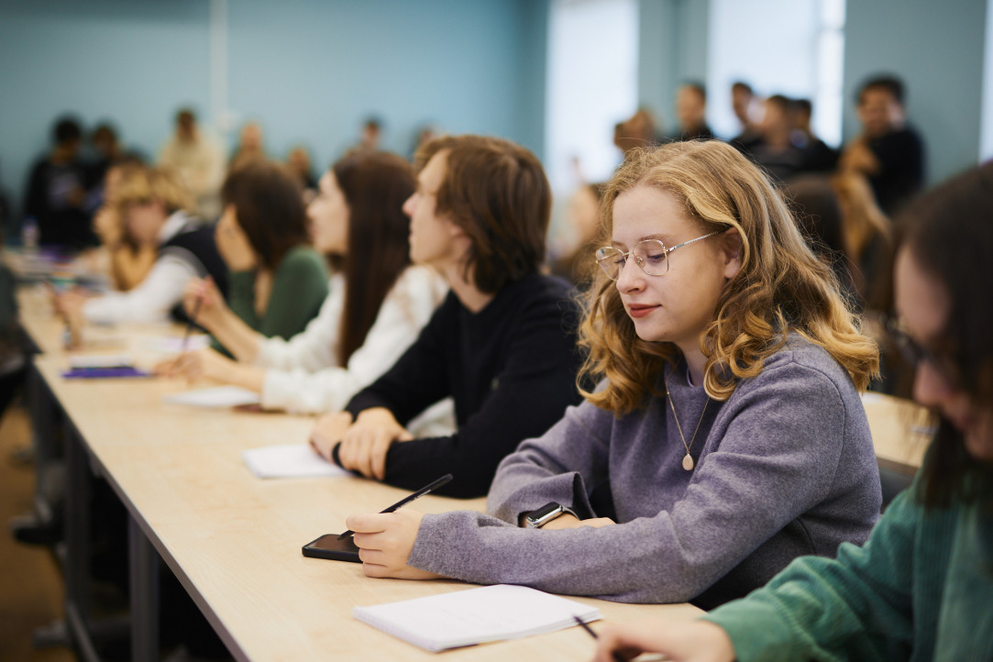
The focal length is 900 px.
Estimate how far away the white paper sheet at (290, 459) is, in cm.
163.4
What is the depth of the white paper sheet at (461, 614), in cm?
96.8
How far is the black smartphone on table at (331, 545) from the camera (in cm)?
117.0
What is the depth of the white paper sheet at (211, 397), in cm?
225.4
